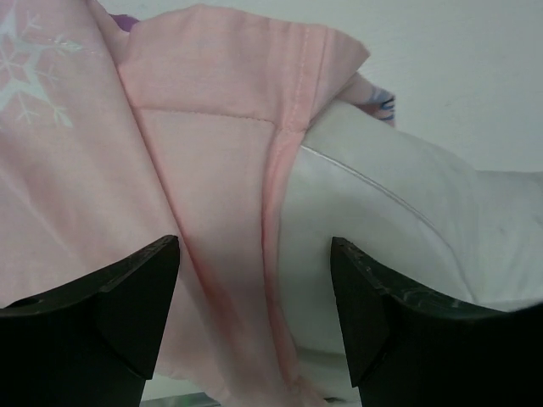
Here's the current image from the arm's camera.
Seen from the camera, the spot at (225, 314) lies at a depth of 16 cm.
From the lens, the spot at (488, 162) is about 37 cm away.
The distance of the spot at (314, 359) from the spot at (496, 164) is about 33 cm.
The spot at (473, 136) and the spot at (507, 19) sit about 13 cm from each other.
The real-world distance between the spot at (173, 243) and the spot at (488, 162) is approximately 38 cm.
